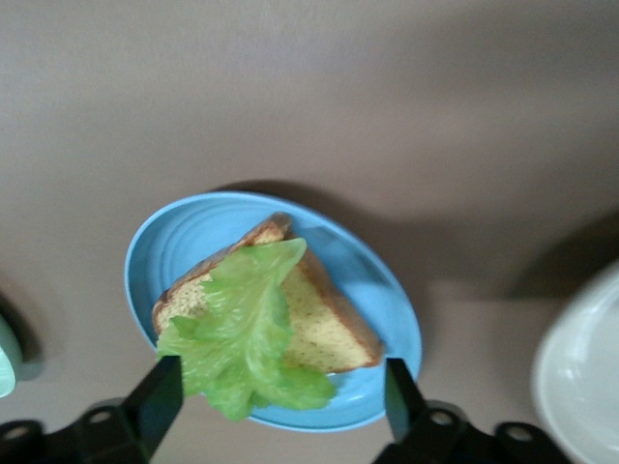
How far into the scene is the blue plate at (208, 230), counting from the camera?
Close to 8.8 inches.
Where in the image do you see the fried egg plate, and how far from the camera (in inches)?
I can't spot any fried egg plate.
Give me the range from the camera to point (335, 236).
Depth: 8.1 inches.
